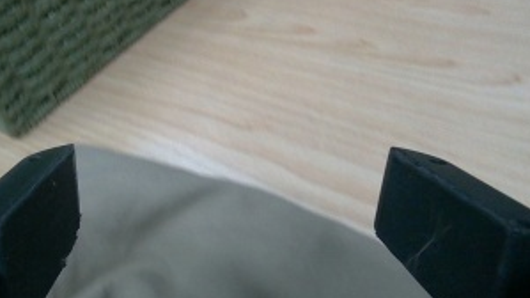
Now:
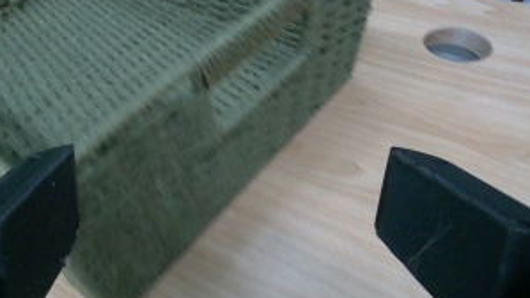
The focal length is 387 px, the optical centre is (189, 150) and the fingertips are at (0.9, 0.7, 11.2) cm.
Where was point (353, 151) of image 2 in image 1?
[242, 3]
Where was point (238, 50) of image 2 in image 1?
out of view
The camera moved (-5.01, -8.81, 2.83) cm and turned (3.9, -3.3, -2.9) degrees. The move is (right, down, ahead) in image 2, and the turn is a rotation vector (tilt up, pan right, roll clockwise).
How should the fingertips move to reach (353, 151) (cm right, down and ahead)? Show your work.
In image 1: (242, 3)
Lens distortion: small
Corrected for the turn = (242, 3) rotated by (-3.9, 3.3, 2.9) degrees = (270, 34)
Disparity in y = 34 - 151 = -117 px
Pixels from centre = 34 - 150 = -116 px
Depth = (focal length · move down - pixels from centre · move ahead) / disparity = (387 · (-8.81) - (-116) · 2.83) / (-117) = (-3409.47 - (-328.28)) / (-117) = -3081.19 / (-117) = 26.3 cm
Right of the camera = (x - centre x) · depth / focal length = (353 - 189) · 26.3 / 387 = 11.1 cm
Down from the camera = (y - centre y) · depth / focal length = (151 - 150) · 26.3 / 387 = 0.1 cm
From the fingertips = (right, down, depth) - fingertips = (11.1, 0.1, 26.3) - (0.9, 0.7, 11.2) = (10.2, -0.6, 15.1) cm
Between the fingers? no
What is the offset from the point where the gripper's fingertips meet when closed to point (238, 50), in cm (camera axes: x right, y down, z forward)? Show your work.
In image 1: out of view, so can't triangulate
Depth by eye ≈ 17.1 cm
Right of the camera = (x - centre x) · depth / focal length = (238 - 189) · 17.1 / 387 = 2.2 cm
Down from the camera = (y - centre y) · depth / focal length = (50 - 150) · 17.1 / 387 = -4.4 cm
From the fingertips = (right, down, depth) - fingertips = (2.2, -4.4, 17.1) - (0.9, 0.7, 11.2) = (1.3, -5.1, 5.9) cm
Between the fingers? no
